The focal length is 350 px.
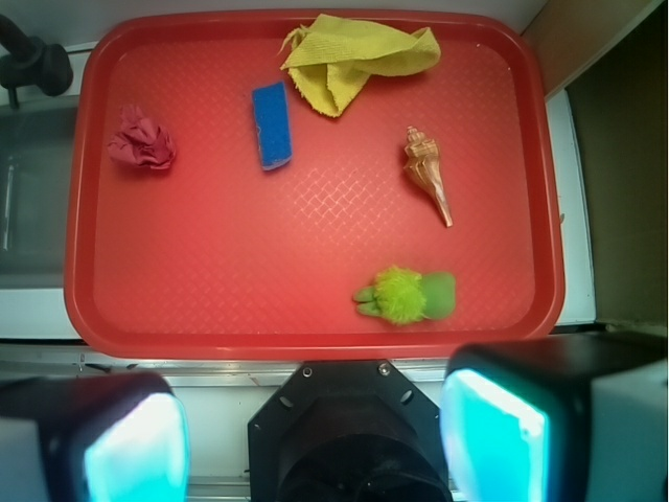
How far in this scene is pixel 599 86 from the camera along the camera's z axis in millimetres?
263

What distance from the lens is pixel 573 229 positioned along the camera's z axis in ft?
0.94

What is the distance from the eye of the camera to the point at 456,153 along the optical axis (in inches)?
11.36

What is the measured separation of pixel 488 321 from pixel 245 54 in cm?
30.8

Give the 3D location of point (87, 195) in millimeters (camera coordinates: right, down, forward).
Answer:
(-191, -51, 276)

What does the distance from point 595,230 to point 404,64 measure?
21.6cm

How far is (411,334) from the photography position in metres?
0.27

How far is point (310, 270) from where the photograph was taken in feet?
0.92

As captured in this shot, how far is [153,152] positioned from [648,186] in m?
0.37

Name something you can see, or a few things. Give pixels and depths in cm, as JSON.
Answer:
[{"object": "tray", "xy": [83, 263], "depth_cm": 27.2}, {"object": "red paper", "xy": [139, 141], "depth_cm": 25.6}]

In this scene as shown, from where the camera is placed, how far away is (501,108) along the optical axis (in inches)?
11.50

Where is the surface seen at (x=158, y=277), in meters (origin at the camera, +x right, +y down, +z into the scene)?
(-0.131, 0.018, 0.280)

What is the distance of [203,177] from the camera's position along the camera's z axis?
0.940 feet

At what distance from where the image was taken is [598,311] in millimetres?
283

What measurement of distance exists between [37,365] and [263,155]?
26.5 cm
